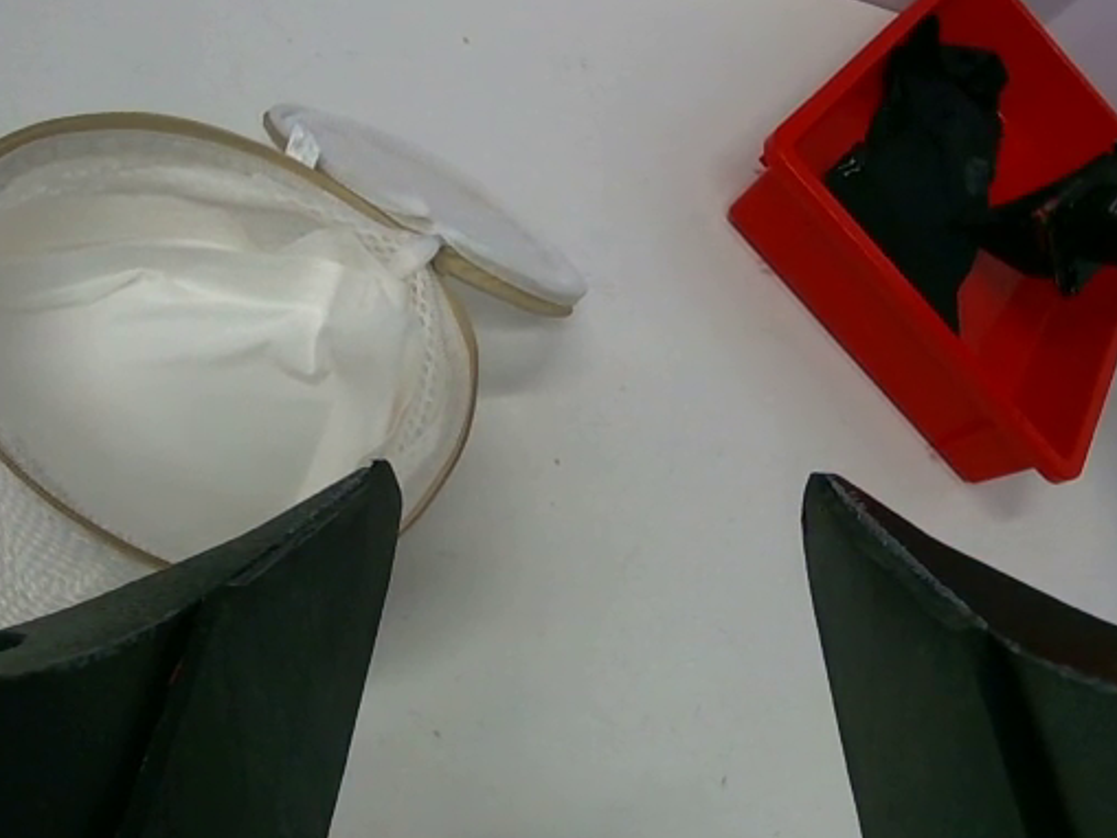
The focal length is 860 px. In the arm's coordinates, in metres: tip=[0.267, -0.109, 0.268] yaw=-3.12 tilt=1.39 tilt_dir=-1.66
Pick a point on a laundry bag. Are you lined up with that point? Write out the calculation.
Laundry bag: pixel (194, 319)
Going straight down, the gripper lands at: (302, 682)
Offset right in the image ≈ -0.073 m
Offset up in the image ≈ 0.103 m
Image right, in the arm's axes = (cos(yaw), sin(yaw)) = (cos(-3.12), sin(-3.12)) = (-1.000, -0.022)
Image up, in the arm's axes = (-sin(yaw), cos(yaw)) = (0.022, -1.000)
Move = offset right · image right + offset up · image up = -0.073 · (-1.000, -0.022) + 0.103 · (0.022, -1.000) = (0.075, -0.101) m
Target = tip + move = (0.267, -0.109) + (0.075, -0.101) = (0.342, -0.210) m
Distance to move = √(0.075² + (-0.101)²) = 0.126 m
Lined up (within 0.02 m)? 0.126 ≥ 0.02, so no
